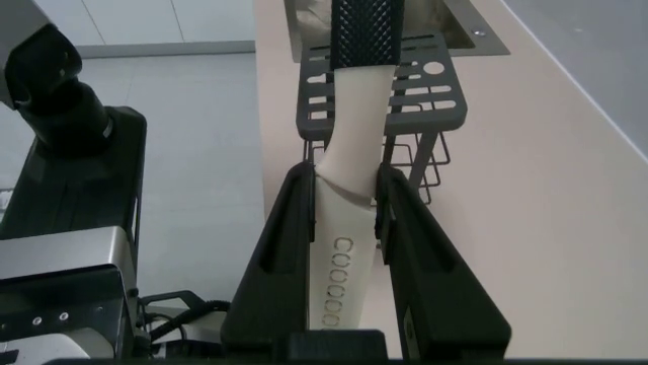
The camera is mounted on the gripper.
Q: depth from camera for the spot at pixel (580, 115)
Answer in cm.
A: 46.2 centimeters
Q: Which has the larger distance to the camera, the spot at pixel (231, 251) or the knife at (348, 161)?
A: the spot at pixel (231, 251)
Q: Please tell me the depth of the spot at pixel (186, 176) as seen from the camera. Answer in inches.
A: 51.0 inches
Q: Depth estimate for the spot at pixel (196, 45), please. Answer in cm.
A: 172.2 centimeters
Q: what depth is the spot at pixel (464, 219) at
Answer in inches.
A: 14.9 inches
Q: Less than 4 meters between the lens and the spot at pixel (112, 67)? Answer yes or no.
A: yes
